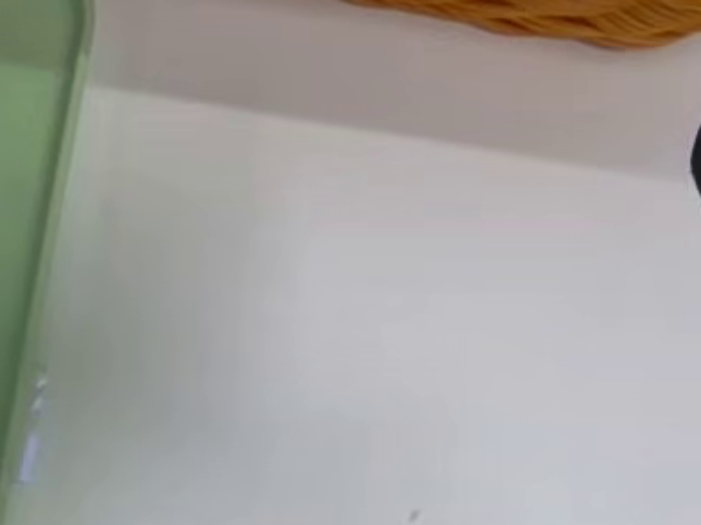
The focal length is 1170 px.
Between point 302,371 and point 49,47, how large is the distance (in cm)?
11.8

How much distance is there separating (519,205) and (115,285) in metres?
0.118

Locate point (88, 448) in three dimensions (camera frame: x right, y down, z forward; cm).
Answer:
(-6.8, 4.8, 29.7)

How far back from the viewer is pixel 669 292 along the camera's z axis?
1.139 ft

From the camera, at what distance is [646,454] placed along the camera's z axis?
0.330m

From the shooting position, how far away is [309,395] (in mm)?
315

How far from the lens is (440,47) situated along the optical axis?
35.7 cm

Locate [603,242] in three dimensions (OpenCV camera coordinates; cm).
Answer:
(6.9, -0.6, 34.8)

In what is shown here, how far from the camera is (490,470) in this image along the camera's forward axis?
0.319 metres

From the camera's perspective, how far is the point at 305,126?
13.33 inches

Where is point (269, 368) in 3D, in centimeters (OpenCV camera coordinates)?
(-2.3, 2.8, 31.5)

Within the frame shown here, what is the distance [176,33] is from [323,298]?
9.0 cm

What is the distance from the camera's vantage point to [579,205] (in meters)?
0.350

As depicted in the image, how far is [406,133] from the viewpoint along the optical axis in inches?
13.58

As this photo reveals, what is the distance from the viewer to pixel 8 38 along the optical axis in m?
0.324
